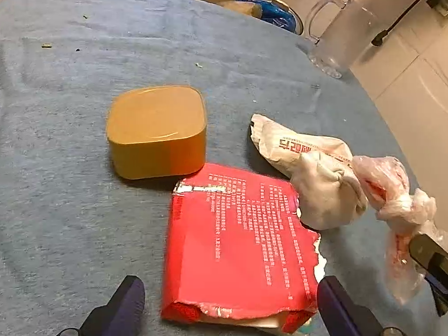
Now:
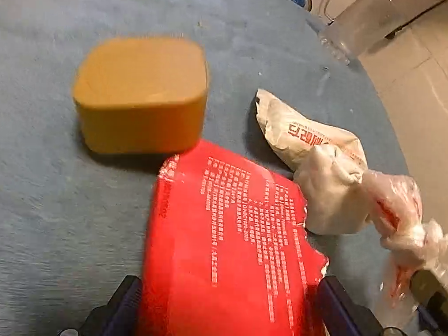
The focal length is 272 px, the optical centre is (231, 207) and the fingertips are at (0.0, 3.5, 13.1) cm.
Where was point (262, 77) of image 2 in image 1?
[257, 103]
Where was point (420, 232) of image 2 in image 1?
[407, 200]
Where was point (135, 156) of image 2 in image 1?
[156, 179]
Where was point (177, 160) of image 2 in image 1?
[186, 179]
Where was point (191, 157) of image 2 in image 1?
[199, 176]
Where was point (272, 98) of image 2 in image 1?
[265, 120]
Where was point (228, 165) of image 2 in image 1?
[230, 178]
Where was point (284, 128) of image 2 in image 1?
[275, 143]
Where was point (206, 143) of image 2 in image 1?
[210, 164]
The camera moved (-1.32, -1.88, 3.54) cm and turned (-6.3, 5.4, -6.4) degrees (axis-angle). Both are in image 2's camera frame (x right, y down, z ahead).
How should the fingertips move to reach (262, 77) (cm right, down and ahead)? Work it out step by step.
In image 1: (257, 103)
Lens distortion: too large to triangulate
Depth: about 23.3 cm
Right of the camera: about 2.9 cm
Down from the camera: about -12.2 cm
Offset = (right, down, depth) - fingertips = (2.9, -12.2, 23.3) - (0.0, 3.5, 13.1) = (2.9, -15.7, 10.2) cm
If I closed now, would that point be between the fingertips? no
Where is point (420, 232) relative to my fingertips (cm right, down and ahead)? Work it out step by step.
In image 1: (407, 200)
Lens distortion: too large to triangulate
Depth: about 12.3 cm
Right of the camera: about 10.4 cm
Down from the camera: about 1.4 cm
Offset = (right, down, depth) - fingertips = (10.4, 1.4, 12.3) - (0.0, 3.5, 13.1) = (10.4, -2.1, -0.8) cm
If I closed now, would that point be between the fingertips? no
